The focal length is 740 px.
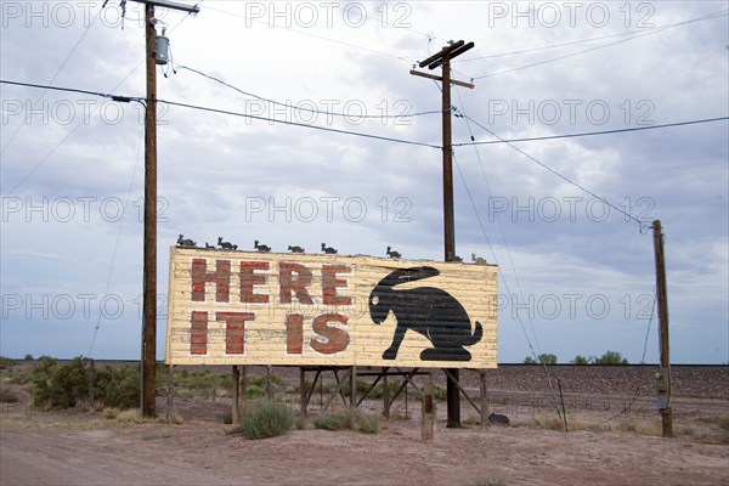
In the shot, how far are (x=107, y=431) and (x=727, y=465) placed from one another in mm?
15059

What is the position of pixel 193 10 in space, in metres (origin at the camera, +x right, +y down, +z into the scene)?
(-5.33, -7.26, 23.12)

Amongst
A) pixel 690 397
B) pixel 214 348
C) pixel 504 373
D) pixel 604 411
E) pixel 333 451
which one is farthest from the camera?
pixel 504 373

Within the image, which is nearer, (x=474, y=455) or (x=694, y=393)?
(x=474, y=455)

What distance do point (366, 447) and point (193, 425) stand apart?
6.65 meters

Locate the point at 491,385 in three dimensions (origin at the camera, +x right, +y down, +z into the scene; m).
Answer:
(9.16, 10.30, 53.50)

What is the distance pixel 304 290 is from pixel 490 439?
22.7ft

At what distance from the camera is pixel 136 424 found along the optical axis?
21266 millimetres

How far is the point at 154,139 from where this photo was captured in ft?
73.6

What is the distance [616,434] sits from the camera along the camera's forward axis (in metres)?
21.2

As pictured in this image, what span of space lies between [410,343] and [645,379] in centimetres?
2774

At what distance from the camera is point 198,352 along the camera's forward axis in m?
20.8

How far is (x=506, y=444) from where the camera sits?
60.4 feet

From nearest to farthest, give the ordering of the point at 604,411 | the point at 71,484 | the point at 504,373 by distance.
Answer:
the point at 71,484 < the point at 604,411 < the point at 504,373

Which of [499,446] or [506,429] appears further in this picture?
[506,429]

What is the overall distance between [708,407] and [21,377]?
141 ft

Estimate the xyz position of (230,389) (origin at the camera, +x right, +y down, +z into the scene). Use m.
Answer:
(-7.77, 8.48, 42.91)

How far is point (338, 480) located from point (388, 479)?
0.91 metres

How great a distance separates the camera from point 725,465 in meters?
15.1

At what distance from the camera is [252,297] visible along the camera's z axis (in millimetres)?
21703

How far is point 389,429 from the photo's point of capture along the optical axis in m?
21.2

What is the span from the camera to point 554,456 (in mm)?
16266
